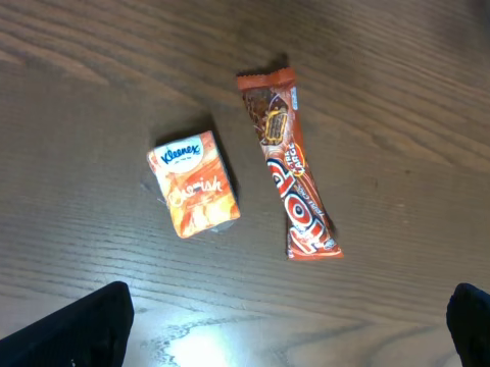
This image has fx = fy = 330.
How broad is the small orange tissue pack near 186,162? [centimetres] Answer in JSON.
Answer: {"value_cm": 5.1}
